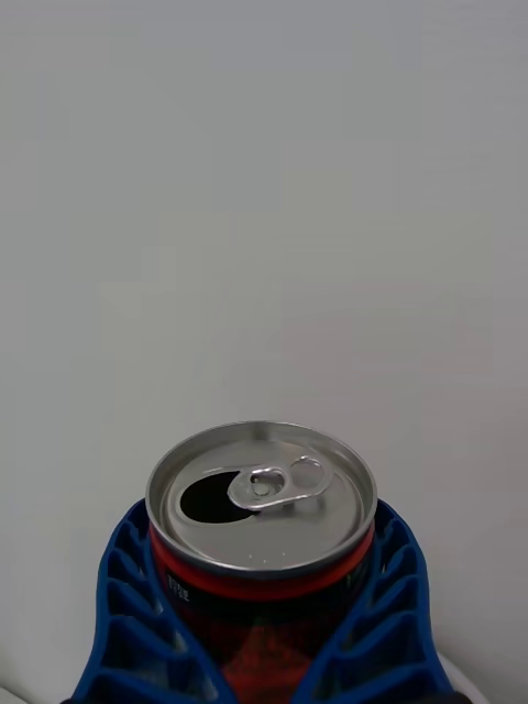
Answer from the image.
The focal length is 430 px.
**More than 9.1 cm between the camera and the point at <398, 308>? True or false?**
true

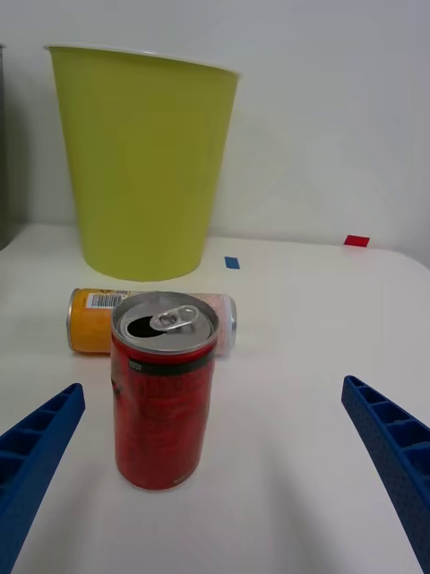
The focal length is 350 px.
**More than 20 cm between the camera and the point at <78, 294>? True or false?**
true

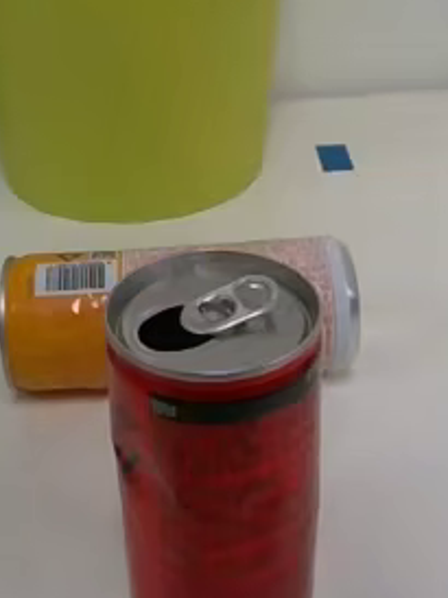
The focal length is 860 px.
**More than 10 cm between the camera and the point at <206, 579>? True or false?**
true

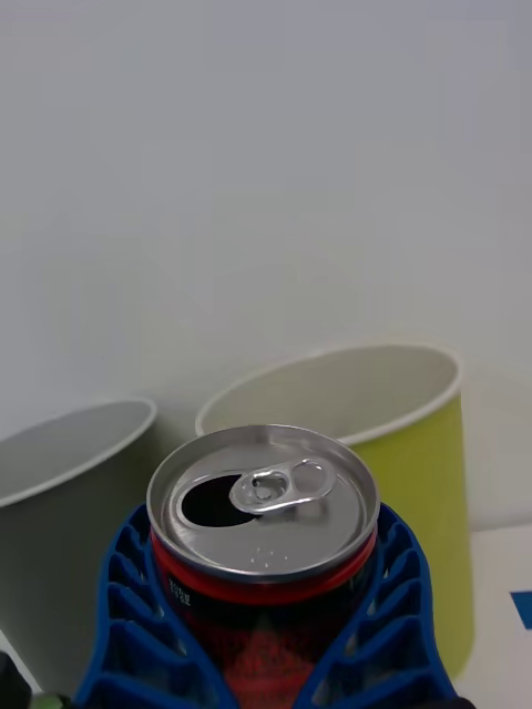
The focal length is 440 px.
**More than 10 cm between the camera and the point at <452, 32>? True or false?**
true

